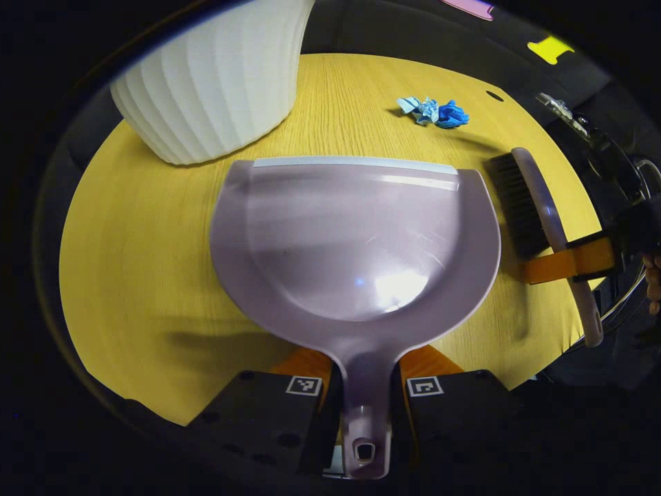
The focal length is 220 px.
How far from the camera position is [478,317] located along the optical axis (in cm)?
16.4

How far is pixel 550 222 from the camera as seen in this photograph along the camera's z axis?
0.450 feet

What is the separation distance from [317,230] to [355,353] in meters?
0.098

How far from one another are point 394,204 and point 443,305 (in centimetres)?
9.2

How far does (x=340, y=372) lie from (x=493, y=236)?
14.0cm

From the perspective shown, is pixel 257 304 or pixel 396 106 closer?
pixel 257 304

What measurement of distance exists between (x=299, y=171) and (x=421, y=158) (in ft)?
0.465

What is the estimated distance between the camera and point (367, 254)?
0.154m

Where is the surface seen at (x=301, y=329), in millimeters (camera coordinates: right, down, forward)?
(-18, 54, 121)

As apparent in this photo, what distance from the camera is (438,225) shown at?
0.154 metres

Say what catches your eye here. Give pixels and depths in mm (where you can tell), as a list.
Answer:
- dustpan (354, 242): 157 mm
- ribbed white garbage bin (213, 76)

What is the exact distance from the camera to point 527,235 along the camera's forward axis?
0.181 meters

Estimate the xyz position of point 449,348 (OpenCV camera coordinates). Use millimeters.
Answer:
(102, 103, 155)

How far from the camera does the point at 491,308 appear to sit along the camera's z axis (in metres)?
0.167

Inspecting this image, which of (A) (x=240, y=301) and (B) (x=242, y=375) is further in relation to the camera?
(A) (x=240, y=301)

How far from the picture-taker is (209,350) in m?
0.142

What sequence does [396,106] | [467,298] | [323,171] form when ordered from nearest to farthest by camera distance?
[467,298] → [323,171] → [396,106]

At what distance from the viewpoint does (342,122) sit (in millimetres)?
220
